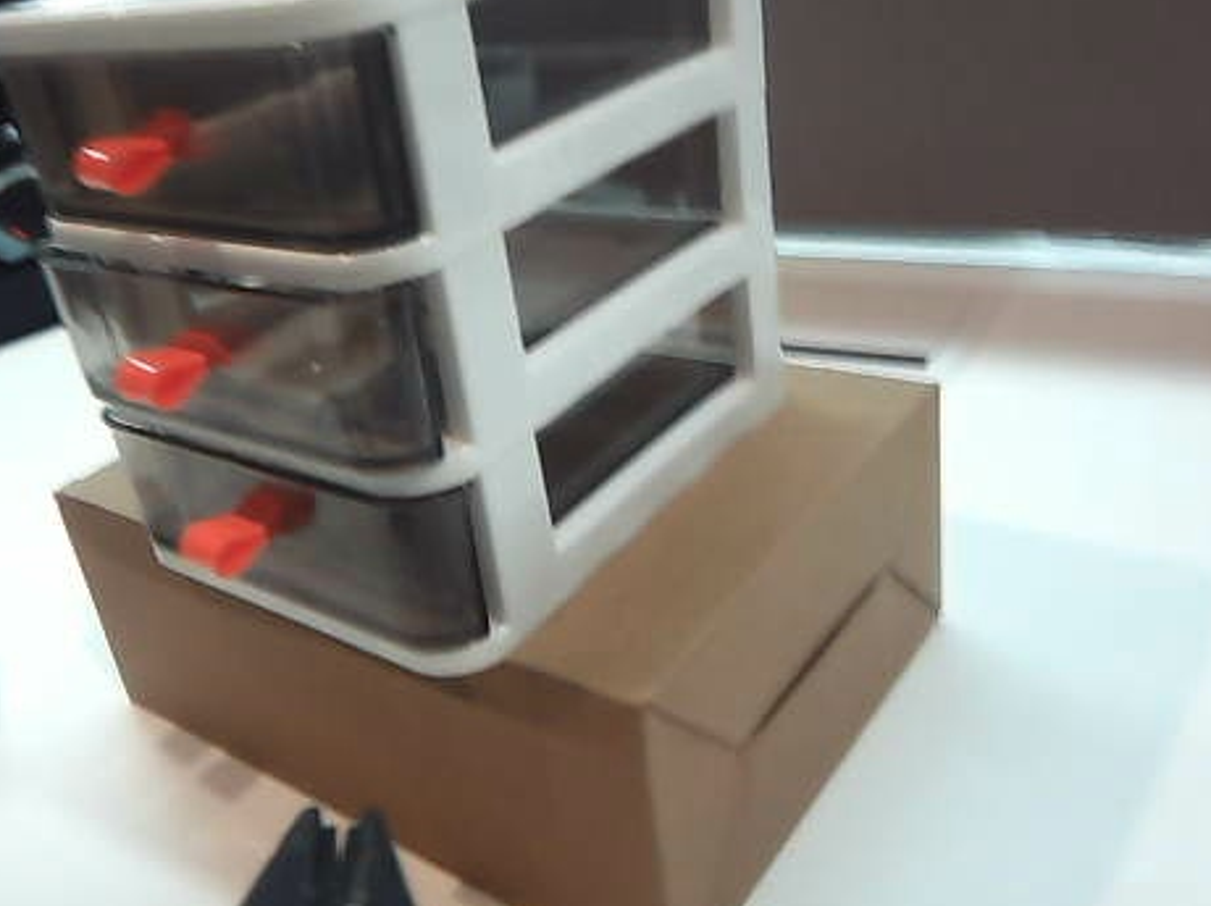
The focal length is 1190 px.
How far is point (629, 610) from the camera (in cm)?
29.3
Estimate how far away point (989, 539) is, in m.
0.45
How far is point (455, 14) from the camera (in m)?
0.23
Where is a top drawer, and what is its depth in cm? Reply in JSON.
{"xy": [227, 143], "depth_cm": 25.2}
